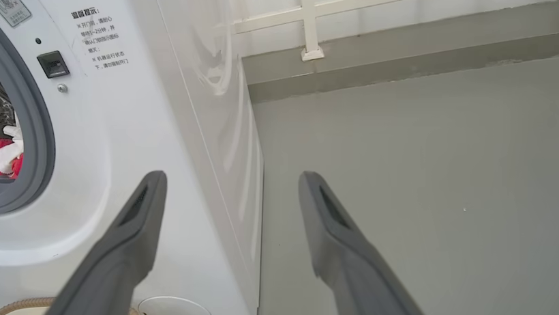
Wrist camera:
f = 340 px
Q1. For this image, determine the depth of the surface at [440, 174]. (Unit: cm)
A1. It's roughly 73.3 cm from the lens.

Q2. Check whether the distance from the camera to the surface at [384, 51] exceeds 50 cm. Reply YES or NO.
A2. YES

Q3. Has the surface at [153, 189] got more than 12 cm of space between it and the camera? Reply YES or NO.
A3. NO

